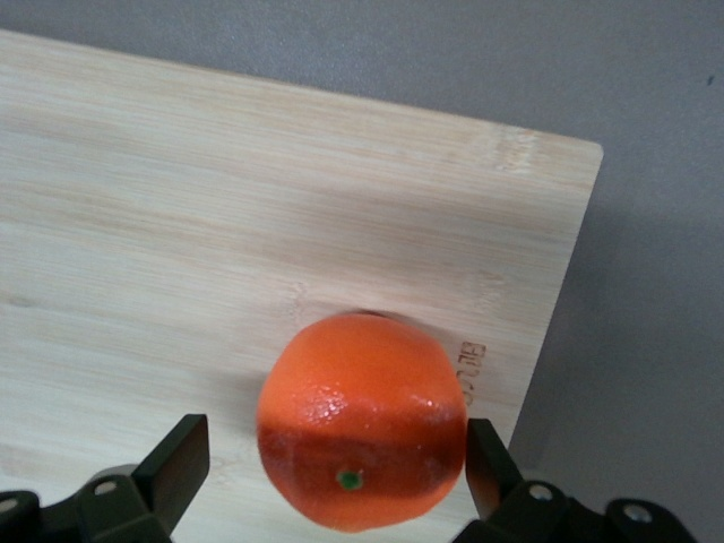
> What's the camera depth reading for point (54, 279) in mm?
~188 millimetres.
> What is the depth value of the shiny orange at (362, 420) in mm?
~132 millimetres.
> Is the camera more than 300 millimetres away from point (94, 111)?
No.
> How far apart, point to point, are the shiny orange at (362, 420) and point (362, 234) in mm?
~73 millimetres.
